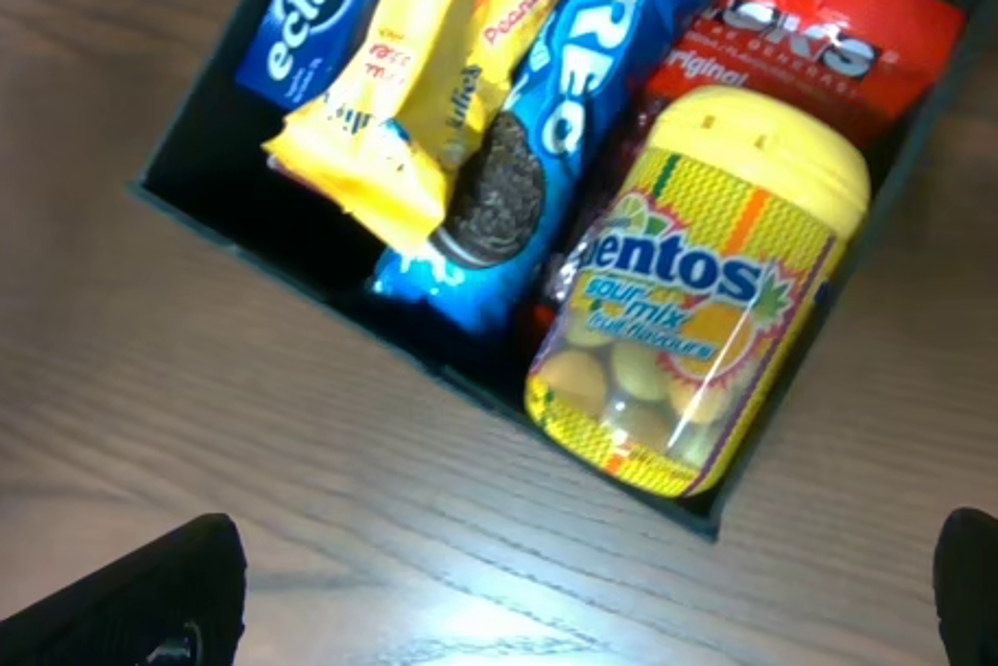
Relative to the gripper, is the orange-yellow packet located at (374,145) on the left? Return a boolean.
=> True
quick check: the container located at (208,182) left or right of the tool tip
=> Left.
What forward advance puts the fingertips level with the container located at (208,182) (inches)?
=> About 6.0 inches.
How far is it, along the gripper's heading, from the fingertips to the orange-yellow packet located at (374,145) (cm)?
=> About 11.6 centimeters.
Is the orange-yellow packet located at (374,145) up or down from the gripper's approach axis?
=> Up.
